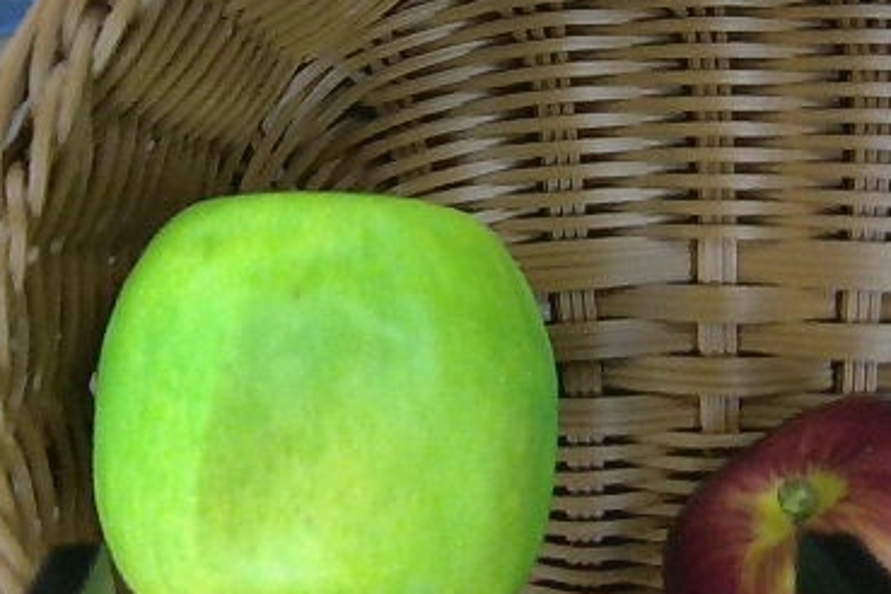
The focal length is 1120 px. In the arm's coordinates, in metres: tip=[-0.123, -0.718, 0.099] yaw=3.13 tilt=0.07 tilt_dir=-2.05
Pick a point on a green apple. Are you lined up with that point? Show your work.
Green apple: at (327, 382)
Spot straight below the gripper: (432, 514)
Error right in the picture ≈ -0.016 m
Error up in the picture ≈ 0.022 m
Picture right, in the arm's axes = (cos(yaw), sin(yaw)) = (cos(3.13), sin(3.13)) = (-1.000, 0.012)
Picture up, in the arm's axes = (-sin(yaw), cos(yaw)) = (-0.012, -1.000)
Move = error right × picture right + error up × picture up = -0.016 × (-1.000, 0.012) + 0.022 × (-0.012, -1.000) = (0.016, -0.022) m
Target = tip + move = (-0.123, -0.718) + (0.016, -0.022) = (-0.107, -0.740) m
Distance to move = √(0.016² + (-0.022)²) = 0.027 m
Lined up (within 0.02 m)? 0.027 ≥ 0.02, so no
